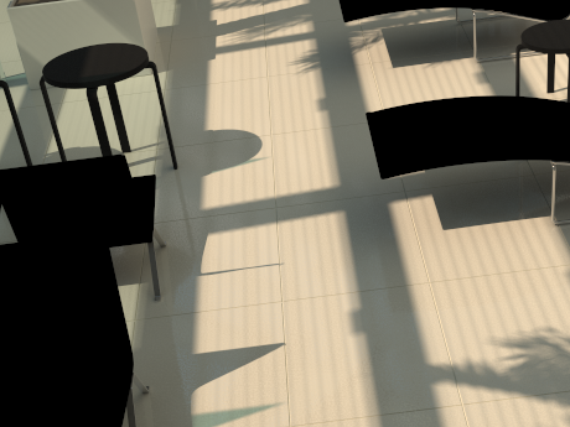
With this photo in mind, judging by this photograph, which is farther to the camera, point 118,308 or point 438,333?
point 438,333

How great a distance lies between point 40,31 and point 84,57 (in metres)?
1.87

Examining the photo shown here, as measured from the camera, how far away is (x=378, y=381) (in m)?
5.26

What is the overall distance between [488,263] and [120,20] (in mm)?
4307

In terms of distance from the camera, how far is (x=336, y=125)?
8078mm

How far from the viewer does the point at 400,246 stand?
642 centimetres

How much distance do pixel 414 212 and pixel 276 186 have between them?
102 centimetres

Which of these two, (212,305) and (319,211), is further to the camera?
(319,211)

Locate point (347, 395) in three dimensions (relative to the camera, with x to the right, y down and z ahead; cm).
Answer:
(30, 86, 520)

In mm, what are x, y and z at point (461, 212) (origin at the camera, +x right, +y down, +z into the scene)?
(1070, -7, 6696)

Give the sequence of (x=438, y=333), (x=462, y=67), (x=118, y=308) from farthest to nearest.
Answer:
(x=462, y=67) > (x=438, y=333) > (x=118, y=308)

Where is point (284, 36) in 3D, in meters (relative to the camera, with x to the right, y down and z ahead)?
(0.01, -1.45, 9.87)

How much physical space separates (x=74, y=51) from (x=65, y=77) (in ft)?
1.52

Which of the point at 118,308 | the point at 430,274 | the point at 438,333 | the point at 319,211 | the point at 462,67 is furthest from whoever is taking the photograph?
the point at 462,67

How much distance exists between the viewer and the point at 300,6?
414 inches

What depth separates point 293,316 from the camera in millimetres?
5901

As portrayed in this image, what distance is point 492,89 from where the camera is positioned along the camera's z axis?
831 centimetres

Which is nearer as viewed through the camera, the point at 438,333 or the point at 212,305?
the point at 438,333

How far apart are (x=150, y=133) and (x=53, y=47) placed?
4.78ft

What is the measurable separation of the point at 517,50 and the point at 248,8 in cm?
364

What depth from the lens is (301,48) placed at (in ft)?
31.3

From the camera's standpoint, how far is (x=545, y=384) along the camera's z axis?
5067 millimetres

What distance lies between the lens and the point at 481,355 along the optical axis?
5.34 m
